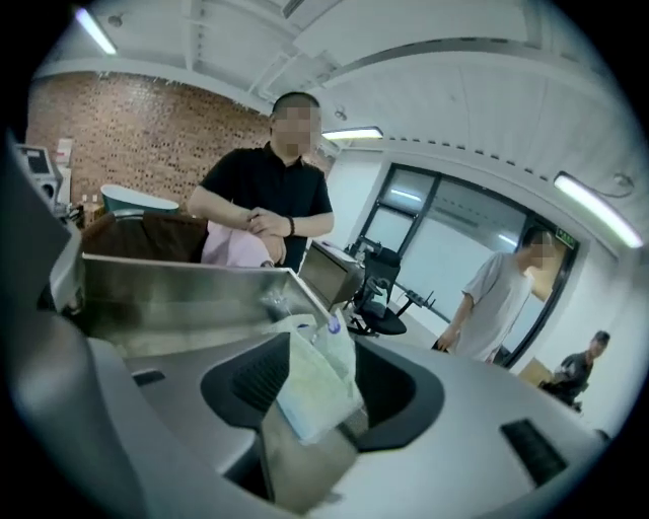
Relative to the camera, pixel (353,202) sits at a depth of 293 cm.
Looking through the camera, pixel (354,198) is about 292 cm away.
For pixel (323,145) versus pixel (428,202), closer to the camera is pixel (428,202).
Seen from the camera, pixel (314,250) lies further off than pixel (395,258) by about 42 cm.
